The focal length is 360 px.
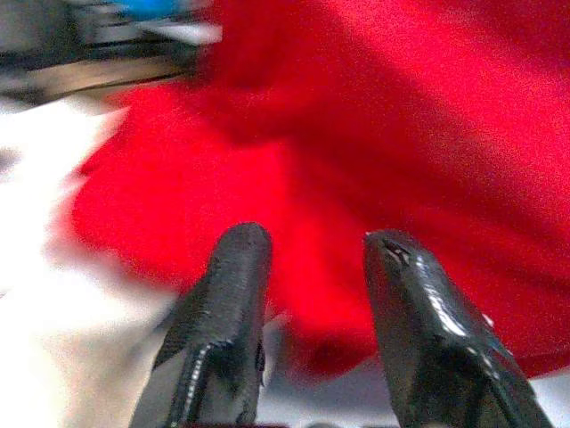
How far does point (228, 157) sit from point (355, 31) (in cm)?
9.9

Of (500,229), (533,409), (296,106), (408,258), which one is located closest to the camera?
(533,409)

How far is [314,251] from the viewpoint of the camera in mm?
183

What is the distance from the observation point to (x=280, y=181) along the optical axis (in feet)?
0.674

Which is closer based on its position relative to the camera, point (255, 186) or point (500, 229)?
point (500, 229)

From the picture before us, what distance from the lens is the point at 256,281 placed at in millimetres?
72

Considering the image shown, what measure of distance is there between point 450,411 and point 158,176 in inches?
7.01

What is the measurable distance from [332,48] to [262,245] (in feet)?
0.420

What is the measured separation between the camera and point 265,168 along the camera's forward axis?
212mm

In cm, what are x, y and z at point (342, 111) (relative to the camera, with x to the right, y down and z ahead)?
(2.7, -5.0, 17.6)

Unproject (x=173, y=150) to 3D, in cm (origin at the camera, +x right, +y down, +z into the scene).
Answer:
(-6.9, -3.9, 22.2)

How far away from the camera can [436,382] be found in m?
0.062

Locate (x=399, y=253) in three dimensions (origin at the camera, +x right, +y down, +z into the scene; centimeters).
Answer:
(2.4, 0.8, 7.7)

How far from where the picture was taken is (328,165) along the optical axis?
188mm

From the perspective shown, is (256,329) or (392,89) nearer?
(256,329)

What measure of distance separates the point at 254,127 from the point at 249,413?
0.583 ft

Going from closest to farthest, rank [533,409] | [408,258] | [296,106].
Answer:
1. [533,409]
2. [408,258]
3. [296,106]

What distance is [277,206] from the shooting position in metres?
0.197

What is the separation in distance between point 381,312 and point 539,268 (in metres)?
0.088

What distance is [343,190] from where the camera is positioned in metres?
0.183

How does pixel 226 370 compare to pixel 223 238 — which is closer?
pixel 226 370

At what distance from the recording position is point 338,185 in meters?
0.185

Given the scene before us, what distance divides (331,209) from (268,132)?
6.5 centimetres
